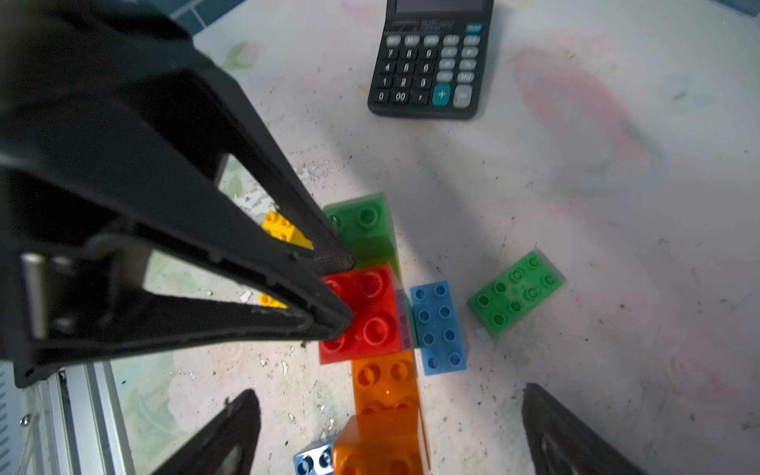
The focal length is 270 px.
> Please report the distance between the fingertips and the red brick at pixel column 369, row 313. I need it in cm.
2.8 centimeters
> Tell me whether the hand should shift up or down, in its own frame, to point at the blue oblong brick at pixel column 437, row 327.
down
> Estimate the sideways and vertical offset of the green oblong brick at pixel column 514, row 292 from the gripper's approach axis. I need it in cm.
right 10.0 centimeters; down 3.5 centimeters
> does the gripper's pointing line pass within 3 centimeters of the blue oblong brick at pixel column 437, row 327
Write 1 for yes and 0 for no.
0
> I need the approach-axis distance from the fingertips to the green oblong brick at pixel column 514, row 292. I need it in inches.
4.3 inches
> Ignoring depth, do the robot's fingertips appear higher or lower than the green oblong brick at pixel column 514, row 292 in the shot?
lower
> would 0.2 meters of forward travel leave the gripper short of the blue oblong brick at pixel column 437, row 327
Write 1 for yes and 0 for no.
0
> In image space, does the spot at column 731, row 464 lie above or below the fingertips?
below
